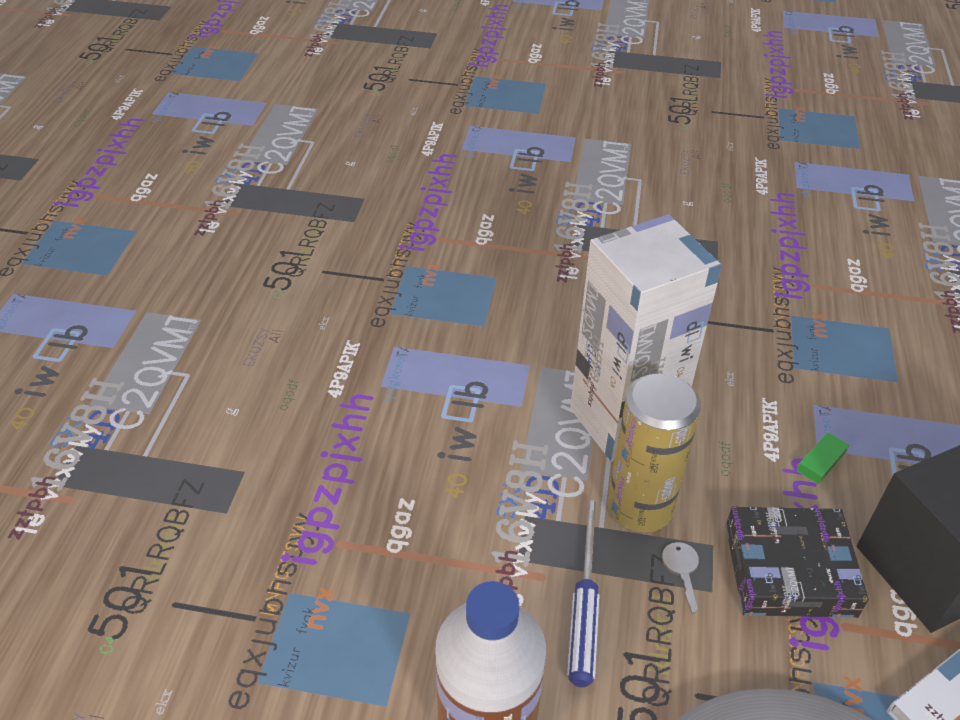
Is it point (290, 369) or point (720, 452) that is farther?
point (290, 369)

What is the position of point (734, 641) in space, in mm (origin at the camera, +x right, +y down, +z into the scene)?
(184, 204, 707)

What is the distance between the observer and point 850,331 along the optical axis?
36.82 inches

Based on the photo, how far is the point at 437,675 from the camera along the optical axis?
58.8 centimetres

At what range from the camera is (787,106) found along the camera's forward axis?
1.216 meters

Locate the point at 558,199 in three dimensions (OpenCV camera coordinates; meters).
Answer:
(0.086, -0.177, 1.075)

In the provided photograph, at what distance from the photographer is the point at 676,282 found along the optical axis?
2.281 ft

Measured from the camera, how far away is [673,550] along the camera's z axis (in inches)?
29.79

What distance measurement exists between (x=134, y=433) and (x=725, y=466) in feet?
1.648

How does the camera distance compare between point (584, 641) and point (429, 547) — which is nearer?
point (584, 641)

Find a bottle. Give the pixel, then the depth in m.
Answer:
[490, 658], 0.551 m

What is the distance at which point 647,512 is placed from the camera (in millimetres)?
747

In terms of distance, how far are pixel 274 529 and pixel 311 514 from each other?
0.102 feet

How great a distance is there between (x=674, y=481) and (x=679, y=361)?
99 mm

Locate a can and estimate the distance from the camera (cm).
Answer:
(652,451), 69.5 cm

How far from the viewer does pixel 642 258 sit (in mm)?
710

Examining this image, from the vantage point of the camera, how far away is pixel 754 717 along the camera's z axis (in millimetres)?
653

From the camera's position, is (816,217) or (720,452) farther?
(816,217)

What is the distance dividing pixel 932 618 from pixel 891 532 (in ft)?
0.216
